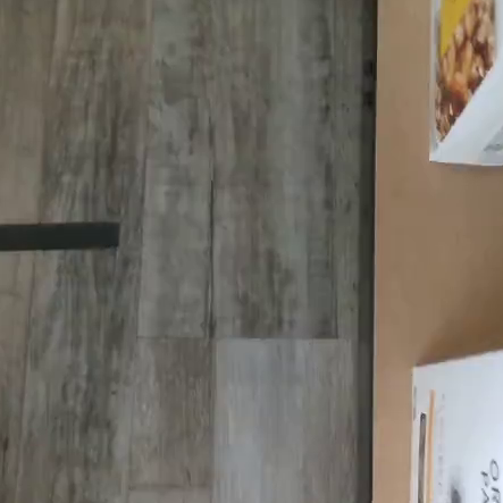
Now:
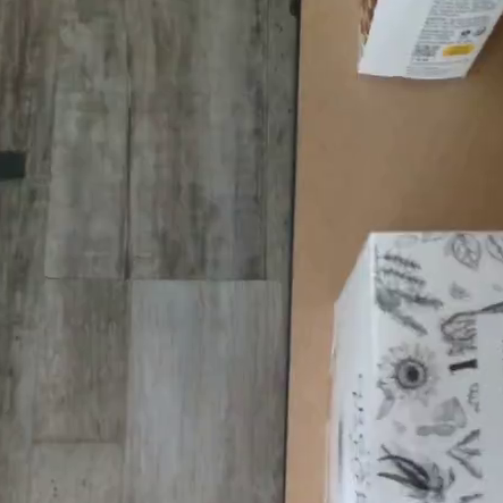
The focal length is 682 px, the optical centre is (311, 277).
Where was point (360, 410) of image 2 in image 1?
[495, 490]
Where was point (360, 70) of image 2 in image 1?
[432, 159]
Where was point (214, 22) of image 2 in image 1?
[286, 103]
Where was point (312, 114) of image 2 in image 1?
[389, 196]
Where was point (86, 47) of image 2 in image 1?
[172, 126]
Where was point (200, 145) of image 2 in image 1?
[275, 215]
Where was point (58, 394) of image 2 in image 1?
[151, 444]
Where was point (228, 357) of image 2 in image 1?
[304, 409]
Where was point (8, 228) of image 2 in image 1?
[104, 292]
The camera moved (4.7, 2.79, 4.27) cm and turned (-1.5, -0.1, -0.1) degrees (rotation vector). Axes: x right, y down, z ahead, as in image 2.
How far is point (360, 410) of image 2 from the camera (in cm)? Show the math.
Same point in image 1: (495, 490)
Lens distortion: small
Corrected for the turn = (495, 490) rotated by (1.5, 0.1, 0.1) degrees = (494, 471)
Parallax in x = 494 - 360 = 134 px
Pixels from centre = 494 - 311 = 183 px
Depth = (focal length * move right - pixels from centre * move ahead) / parallax = (682 * 4.7 - 183 * 4.27) / 134 = (3205.4 - 781.41) / 134 = 2423.99 / 134 = 18.1 cm
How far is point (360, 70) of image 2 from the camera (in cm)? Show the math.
Same point in image 1: (432, 159)
Lens distortion: small
Corrected for the turn = (432, 159) rotated by (1.5, 0.1, 0.1) degrees = (434, 141)
Parallax in x = 434 - 360 = 74 px
Pixels from centre = 434 - 311 = 123 px
Depth = (focal length * move right - pixels from centre * move ahead) / parallax = (682 * 4.7 - 123 * 4.27) / 74 = (3205.4 - 525.21) / 74 = 2680.19 / 74 = 36.2 cm
